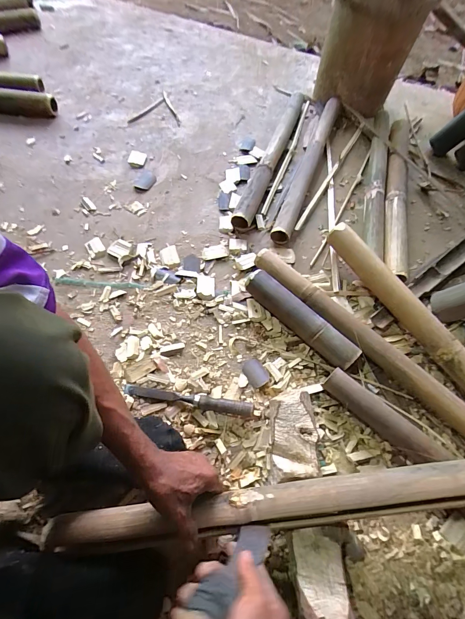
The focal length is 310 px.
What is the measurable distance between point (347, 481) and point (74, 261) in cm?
69.5

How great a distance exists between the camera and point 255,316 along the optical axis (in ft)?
2.119

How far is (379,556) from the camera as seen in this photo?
47.7 cm

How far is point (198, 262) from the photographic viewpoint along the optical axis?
725mm

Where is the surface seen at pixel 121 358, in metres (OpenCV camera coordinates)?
(-0.218, 0.095, 0.599)

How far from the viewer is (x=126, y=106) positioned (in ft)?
3.309

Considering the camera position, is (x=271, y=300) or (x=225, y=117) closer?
(x=271, y=300)

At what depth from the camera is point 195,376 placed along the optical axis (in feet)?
1.952

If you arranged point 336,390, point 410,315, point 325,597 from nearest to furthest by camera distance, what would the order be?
1. point 325,597
2. point 336,390
3. point 410,315

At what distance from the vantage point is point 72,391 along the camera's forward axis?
0.614 feet

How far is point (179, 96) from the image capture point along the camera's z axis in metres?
1.031

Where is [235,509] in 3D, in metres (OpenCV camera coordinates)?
(0.005, 0.281, 0.429)

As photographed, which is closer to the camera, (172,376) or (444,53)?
(172,376)

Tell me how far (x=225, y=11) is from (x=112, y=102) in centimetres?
111.7

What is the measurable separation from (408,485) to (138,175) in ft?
2.974

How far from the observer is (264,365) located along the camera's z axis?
2.001ft

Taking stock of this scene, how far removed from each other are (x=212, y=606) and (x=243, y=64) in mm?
1461

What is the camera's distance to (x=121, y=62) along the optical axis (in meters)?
1.102

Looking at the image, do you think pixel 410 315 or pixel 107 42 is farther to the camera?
pixel 107 42

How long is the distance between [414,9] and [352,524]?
3.792 feet

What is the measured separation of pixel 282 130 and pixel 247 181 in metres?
0.220

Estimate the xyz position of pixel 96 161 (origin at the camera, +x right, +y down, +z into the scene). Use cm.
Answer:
(-38.3, -41.8, 86.2)

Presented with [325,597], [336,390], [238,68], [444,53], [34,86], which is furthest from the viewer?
[444,53]
